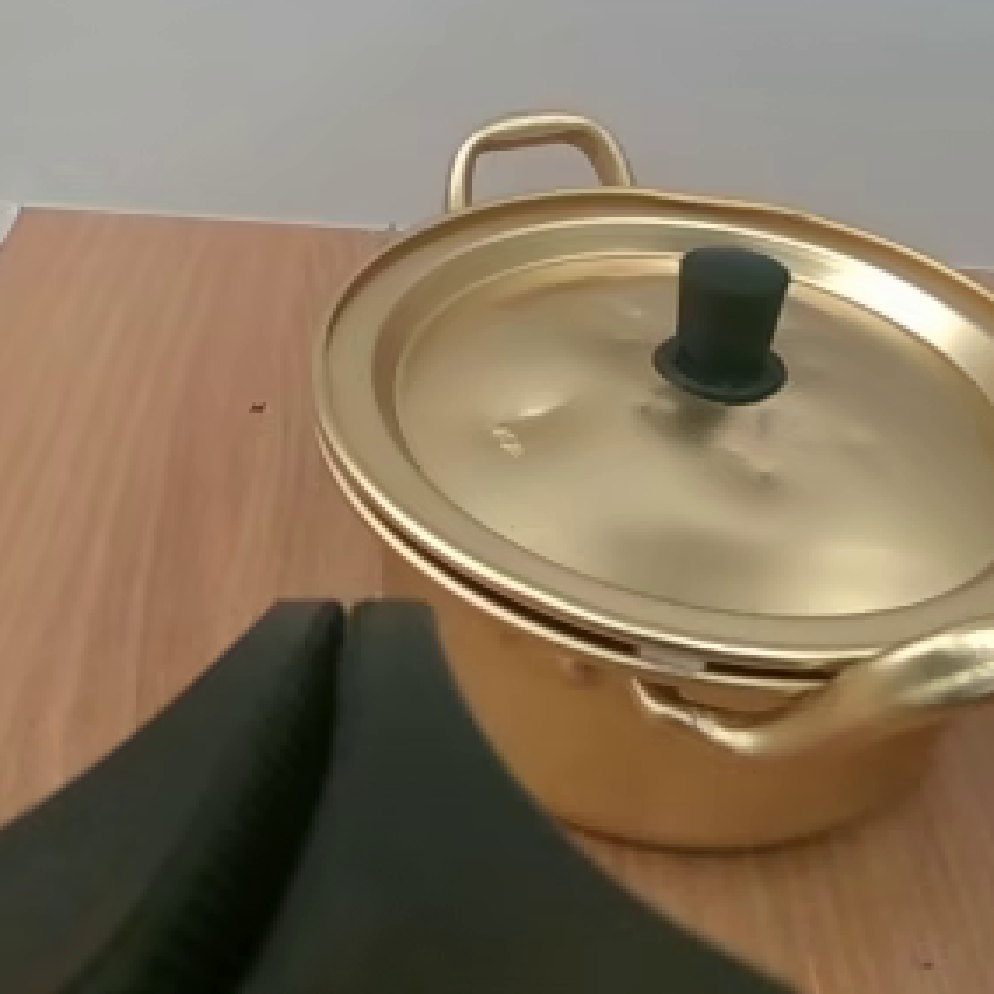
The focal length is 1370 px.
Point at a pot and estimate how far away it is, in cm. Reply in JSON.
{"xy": [747, 498], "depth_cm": 25.5}
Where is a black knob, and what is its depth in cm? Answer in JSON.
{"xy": [719, 358], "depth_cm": 27.6}
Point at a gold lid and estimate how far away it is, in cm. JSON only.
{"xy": [929, 481], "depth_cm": 26.6}
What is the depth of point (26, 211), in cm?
48.8
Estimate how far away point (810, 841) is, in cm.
27.8
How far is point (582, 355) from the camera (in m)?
0.292
